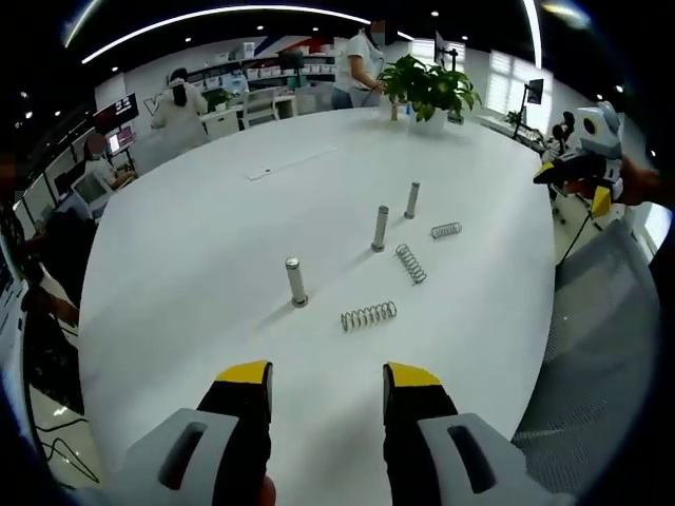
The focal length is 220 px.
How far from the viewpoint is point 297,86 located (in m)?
3.10

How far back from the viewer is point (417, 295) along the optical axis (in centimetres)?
22.3

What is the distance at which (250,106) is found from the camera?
7.247 ft

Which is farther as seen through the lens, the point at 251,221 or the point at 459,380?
the point at 251,221

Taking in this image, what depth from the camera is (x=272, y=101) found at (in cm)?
234.1

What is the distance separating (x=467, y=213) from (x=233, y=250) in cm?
37.7

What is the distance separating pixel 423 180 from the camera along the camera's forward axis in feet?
1.34

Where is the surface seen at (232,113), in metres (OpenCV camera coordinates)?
(-1.225, -1.837, 2.096)

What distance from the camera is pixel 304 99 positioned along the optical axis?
247.5 centimetres

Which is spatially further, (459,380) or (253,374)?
(459,380)

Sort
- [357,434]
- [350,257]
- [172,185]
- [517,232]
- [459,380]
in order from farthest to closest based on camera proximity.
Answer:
[172,185], [517,232], [350,257], [459,380], [357,434]

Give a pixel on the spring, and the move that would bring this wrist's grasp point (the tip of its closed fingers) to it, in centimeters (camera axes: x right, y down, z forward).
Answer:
(368, 314), offset (3.2, -0.8, 9.4)

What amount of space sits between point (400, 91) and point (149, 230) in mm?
892

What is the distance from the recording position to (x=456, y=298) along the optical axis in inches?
8.51

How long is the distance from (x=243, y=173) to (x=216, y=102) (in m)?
3.29

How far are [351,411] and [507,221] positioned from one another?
1.332ft

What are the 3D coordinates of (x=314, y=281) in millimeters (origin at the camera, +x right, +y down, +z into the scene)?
(-19, 21, 240)

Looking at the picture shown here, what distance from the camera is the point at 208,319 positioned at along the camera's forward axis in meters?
0.21
